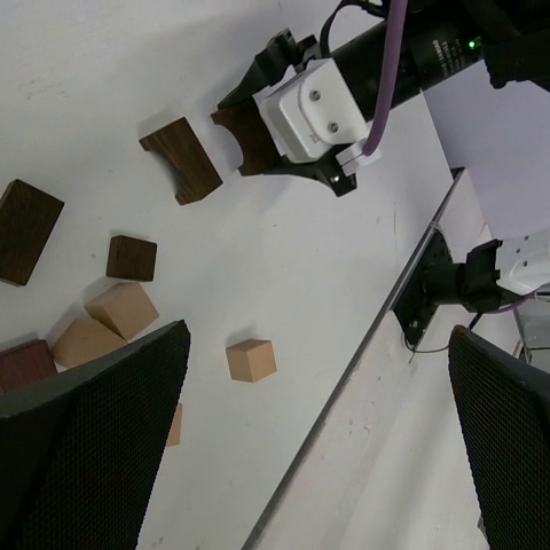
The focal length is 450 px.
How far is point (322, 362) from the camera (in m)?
0.505
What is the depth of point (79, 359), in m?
0.277
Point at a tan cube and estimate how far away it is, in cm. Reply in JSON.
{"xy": [250, 358], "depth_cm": 38.6}
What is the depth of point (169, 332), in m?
0.133
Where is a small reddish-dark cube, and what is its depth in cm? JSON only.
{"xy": [26, 363], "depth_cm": 26.7}
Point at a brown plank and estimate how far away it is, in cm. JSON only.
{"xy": [13, 240], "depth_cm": 26.5}
